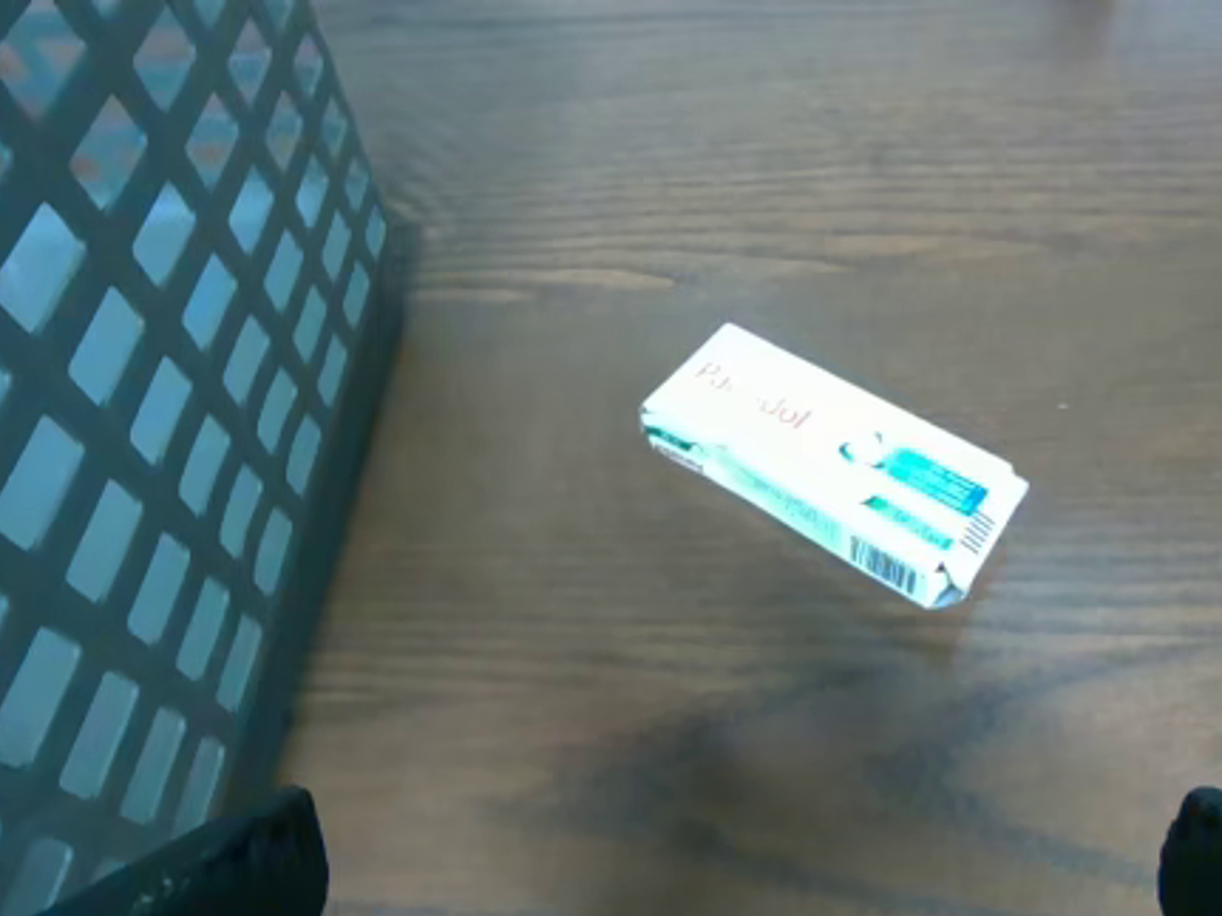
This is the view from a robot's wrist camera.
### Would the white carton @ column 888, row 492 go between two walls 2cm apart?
No.

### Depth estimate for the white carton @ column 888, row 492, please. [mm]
301mm.

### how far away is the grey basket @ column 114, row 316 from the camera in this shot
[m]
0.20m.

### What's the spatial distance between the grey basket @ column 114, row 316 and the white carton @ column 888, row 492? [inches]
8in.

